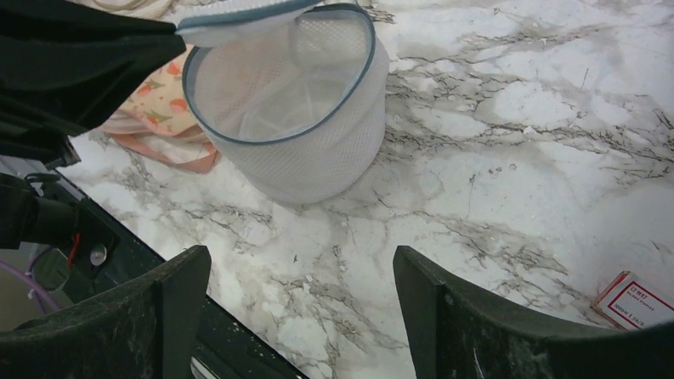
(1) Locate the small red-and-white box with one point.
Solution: (634, 299)
